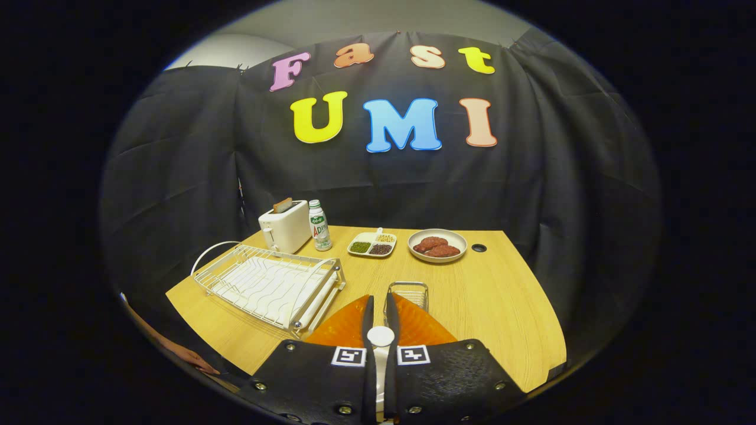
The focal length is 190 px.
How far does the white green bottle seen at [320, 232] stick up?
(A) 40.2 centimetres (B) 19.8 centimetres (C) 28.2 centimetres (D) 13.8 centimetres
B
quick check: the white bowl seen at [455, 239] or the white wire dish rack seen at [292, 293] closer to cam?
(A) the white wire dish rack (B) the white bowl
A
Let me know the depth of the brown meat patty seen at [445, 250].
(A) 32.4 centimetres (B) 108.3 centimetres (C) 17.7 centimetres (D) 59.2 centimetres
D
